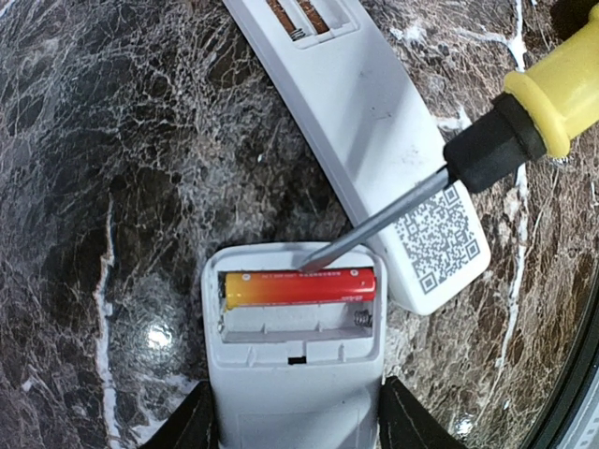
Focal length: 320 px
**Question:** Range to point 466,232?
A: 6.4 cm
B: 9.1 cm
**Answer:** B: 9.1 cm

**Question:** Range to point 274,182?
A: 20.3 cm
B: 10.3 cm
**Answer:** B: 10.3 cm

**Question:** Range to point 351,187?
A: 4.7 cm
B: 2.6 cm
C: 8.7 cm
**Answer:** C: 8.7 cm

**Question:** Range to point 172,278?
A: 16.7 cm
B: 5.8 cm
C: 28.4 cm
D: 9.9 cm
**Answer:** D: 9.9 cm

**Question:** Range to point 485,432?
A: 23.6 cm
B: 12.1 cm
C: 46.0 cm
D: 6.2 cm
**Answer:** B: 12.1 cm

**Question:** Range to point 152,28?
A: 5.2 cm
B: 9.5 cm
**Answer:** B: 9.5 cm

